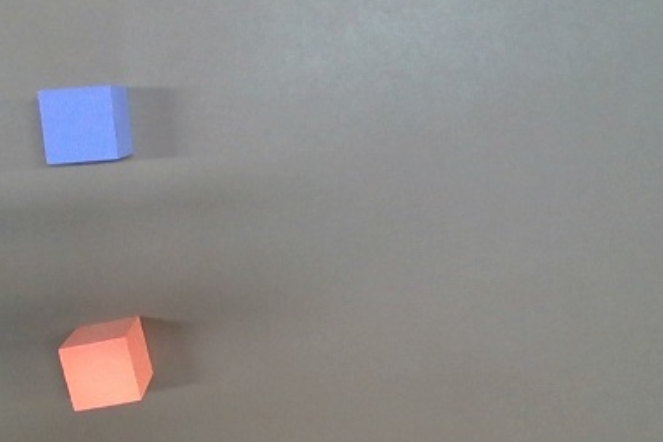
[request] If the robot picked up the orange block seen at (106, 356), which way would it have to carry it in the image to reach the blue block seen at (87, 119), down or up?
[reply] Up.
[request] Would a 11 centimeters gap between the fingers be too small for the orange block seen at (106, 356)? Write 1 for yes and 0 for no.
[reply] 0
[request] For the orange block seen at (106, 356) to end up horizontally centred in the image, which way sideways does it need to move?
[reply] Right.
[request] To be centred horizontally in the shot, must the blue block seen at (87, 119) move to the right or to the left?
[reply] Right.
